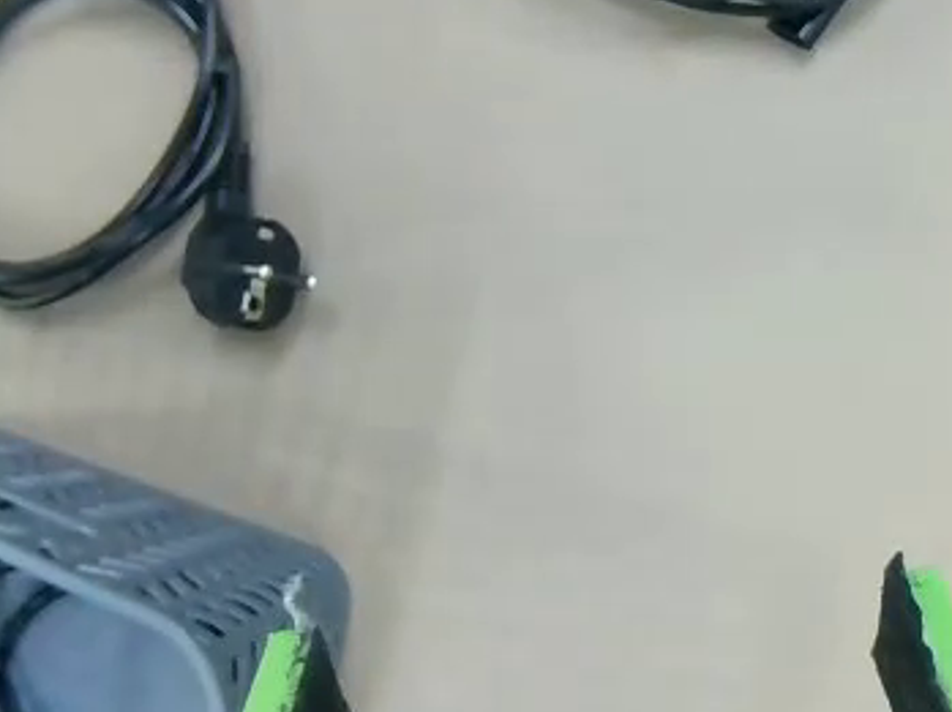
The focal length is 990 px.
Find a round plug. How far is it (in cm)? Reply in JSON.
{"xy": [241, 271], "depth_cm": 30.2}
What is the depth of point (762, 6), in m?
0.305
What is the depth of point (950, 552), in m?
0.324
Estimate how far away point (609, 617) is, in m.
0.332
